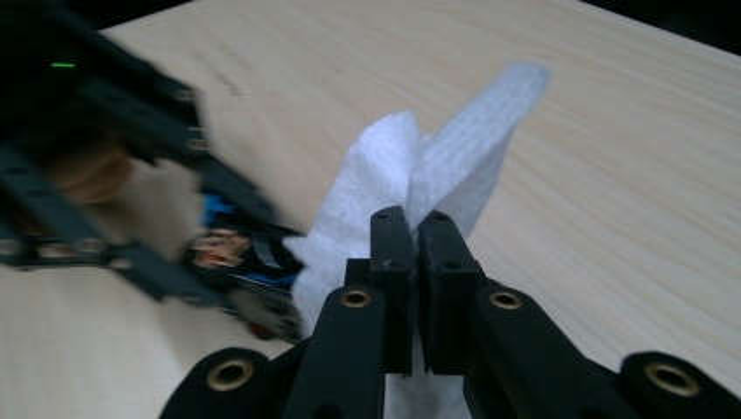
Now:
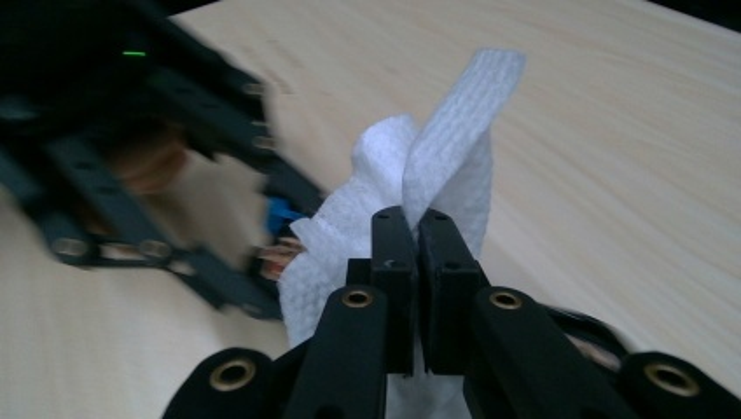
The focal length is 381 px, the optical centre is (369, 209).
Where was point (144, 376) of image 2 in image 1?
[88, 370]
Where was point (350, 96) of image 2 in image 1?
[298, 97]
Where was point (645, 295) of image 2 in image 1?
[564, 268]
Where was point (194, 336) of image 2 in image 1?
[139, 328]
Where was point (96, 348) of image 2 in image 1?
[41, 347]
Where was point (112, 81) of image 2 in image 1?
[34, 81]
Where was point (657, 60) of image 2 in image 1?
[586, 54]
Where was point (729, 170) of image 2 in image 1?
[643, 152]
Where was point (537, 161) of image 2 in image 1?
hidden
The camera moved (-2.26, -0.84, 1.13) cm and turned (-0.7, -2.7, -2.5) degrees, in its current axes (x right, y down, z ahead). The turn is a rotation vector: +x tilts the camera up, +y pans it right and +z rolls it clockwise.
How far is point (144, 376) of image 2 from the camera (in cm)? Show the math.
Same point in image 1: (88, 370)
Lens distortion: small
Corrected for the turn = (88, 370) rotated by (0.7, 2.7, 2.5) degrees = (110, 348)
Shift in x = 110 - 144 = -34 px
Pixels from centre = 110 - 369 = -259 px
Depth = (focal length × move right - pixels from centre × move ahead) / shift = (381 × (-2.26) - (-259) × 1.13) / (-34) = (-861.06 - (-292.67)) / (-34) = -568.39 / (-34) = 16.7 cm
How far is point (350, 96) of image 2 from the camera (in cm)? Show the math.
Same point in image 1: (298, 97)
Lens distortion: small
Corrected for the turn = (298, 97) rotated by (0.7, 2.7, 2.5) degrees = (321, 90)
Shift in x = 321 - 350 = -29 px
Pixels from centre = 321 - 369 = -48 px
Depth = (focal length × move right - pixels from centre × move ahead) / shift = (381 × (-2.26) - (-48) × 1.13) / (-29) = (-861.06 - (-54.24)) / (-29) = -806.82 / (-29) = 27.8 cm
